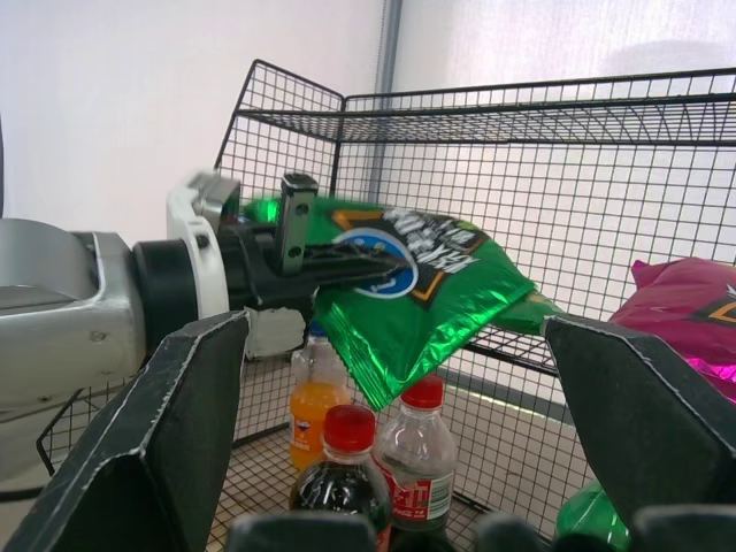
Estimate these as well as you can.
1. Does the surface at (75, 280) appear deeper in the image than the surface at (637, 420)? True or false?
true
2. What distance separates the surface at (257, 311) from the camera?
182 millimetres
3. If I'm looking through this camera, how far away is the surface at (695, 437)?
62 millimetres
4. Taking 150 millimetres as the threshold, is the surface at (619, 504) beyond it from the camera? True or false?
false
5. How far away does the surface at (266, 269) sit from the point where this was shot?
185 millimetres
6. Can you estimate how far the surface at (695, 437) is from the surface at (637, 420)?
11 millimetres
